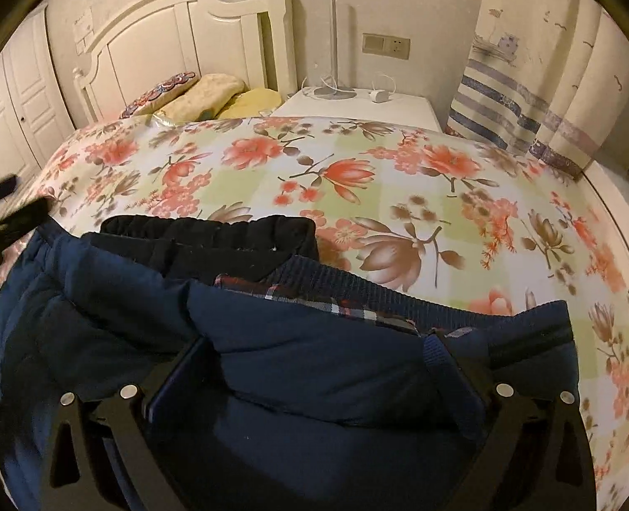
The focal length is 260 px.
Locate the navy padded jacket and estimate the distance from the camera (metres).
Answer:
(316,365), 0.096 metres

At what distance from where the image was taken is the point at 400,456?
0.255ft

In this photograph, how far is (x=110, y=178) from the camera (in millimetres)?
298

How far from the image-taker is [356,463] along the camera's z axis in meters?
0.08

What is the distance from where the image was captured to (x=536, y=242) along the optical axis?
17.7 cm

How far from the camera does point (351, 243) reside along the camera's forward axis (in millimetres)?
187

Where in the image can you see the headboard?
(184,45)

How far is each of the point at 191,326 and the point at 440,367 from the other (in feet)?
0.36

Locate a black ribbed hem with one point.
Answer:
[209, 236]

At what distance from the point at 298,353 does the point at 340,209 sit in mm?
139

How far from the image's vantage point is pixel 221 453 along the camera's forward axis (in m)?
0.08

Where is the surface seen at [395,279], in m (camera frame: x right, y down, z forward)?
(0.054, 0.016, 0.166)

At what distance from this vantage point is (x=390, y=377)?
92mm

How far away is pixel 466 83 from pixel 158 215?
0.79 m

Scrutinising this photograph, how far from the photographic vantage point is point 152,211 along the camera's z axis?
0.23 metres

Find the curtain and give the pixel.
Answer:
(524, 94)

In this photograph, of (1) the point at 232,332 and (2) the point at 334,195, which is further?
(2) the point at 334,195

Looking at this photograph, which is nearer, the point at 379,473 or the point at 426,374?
the point at 379,473

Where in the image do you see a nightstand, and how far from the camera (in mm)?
(358, 103), 722 mm

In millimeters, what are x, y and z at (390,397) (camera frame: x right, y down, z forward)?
(31, 57, 89)

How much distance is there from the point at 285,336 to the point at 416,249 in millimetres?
125

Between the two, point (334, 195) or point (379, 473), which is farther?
point (334, 195)
